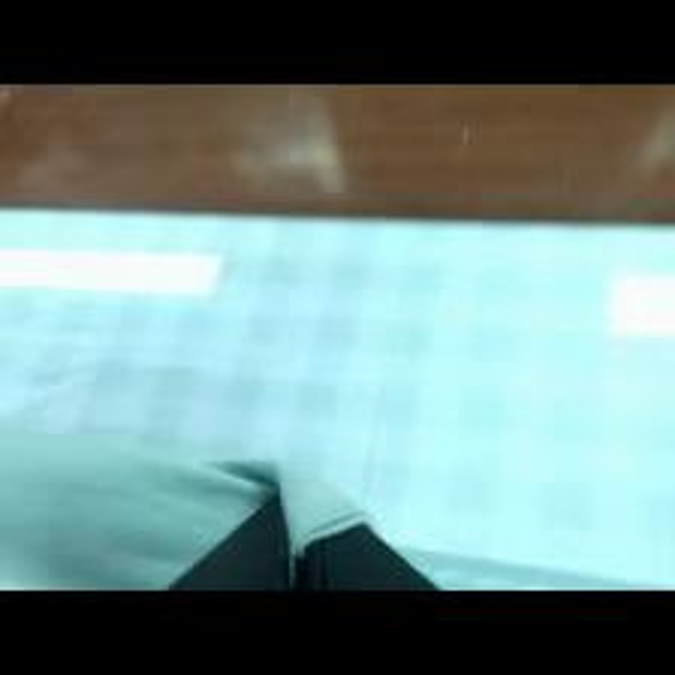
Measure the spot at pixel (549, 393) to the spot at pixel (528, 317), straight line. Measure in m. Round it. Straight line: 0.08 m.
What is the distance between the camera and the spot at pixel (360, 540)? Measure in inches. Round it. 6 in, roughly.
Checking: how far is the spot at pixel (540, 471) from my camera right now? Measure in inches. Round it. 23 in.
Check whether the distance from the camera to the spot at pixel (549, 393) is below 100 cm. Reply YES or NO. YES.
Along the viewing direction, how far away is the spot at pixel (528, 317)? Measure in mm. It's roughly 659 mm from the lens.
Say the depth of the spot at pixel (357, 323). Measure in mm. Roughly 698 mm.
